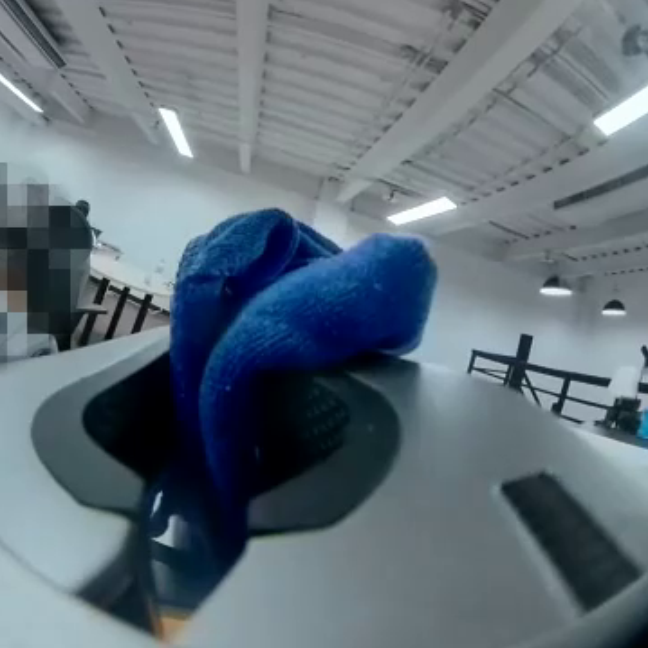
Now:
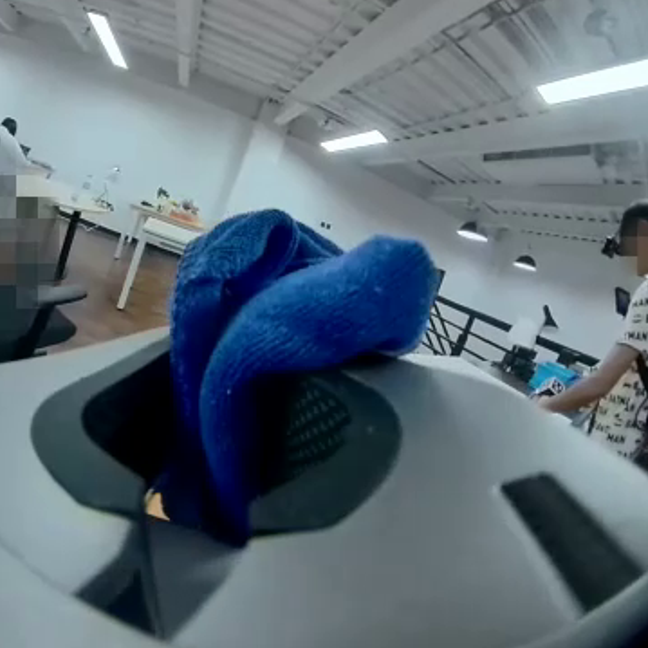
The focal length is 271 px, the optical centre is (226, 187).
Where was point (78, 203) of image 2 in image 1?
[151, 286]
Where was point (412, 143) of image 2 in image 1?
[480, 204]
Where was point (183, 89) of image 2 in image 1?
[245, 175]
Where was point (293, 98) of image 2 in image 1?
[354, 175]
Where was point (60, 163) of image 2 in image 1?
[129, 248]
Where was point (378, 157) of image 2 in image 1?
[447, 225]
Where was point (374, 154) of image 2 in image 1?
[443, 222]
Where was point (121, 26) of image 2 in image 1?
[187, 119]
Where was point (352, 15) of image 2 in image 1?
[404, 88]
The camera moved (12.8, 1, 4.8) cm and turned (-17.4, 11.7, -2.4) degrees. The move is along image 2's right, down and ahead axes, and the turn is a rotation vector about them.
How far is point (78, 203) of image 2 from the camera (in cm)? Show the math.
Same point in image 1: (151, 286)
Lens distortion: too large to triangulate
Estimated depth ≈ 197.7 cm
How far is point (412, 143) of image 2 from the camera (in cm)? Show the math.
Same point in image 1: (480, 204)
Lens distortion: too large to triangulate
Estimated depth ≈ 326.1 cm
